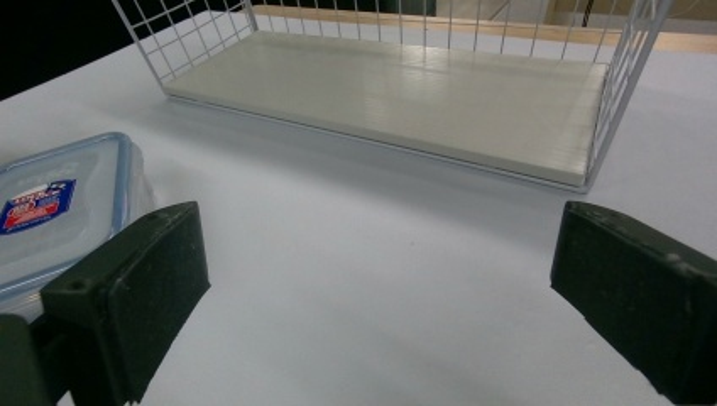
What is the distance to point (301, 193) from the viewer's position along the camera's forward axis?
0.834ft

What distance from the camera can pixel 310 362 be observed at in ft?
0.56

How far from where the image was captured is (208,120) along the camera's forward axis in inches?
13.61

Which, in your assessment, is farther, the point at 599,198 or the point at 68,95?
the point at 68,95

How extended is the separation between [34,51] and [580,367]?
3.006 ft

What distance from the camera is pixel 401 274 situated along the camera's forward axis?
0.20 metres

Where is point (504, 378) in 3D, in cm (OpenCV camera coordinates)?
(6.1, 7.3, 15.2)

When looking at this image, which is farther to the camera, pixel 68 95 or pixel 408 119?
pixel 68 95

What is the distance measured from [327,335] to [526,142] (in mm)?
175

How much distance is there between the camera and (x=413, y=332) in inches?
6.78

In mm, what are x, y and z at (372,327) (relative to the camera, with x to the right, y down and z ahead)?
(7, 60, 177)

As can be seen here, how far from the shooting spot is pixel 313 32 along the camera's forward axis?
48.4 cm

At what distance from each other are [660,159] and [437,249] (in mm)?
158

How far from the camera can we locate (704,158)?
0.23m

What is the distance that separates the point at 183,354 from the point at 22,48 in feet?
2.54

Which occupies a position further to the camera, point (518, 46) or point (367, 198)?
point (518, 46)

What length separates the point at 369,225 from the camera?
224mm
